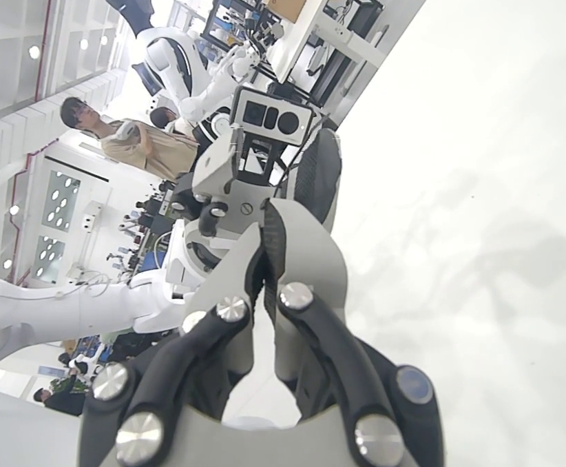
Prompt: Is distance camera to point (498,98) smaller than 60 cm? (yes/no)
Response: yes

Prompt: Please compute the straight-line distance between point (410,404) and point (461,380). Measure in cm.
Response: about 21.0 cm

Prompt: What's the spatial distance between point (87,260) and point (352,84), in cm?
Response: about 514.2 cm

Prompt: i need the depth for point (352,84)
Measure in cm.
Response: about 204.3 cm

Prompt: How much is the distance from point (401,377) to point (498,98), in cm?
Response: about 32.3 cm

Prompt: From the camera, how far is point (461,380), in cm?
Response: about 23.4 cm

Prompt: How much distance separates the camera from point (410,404), in cm?
Response: about 6.8 cm

Prompt: Which of point (401,377) and point (201,6) is at the greater distance from the camera?
Response: point (201,6)

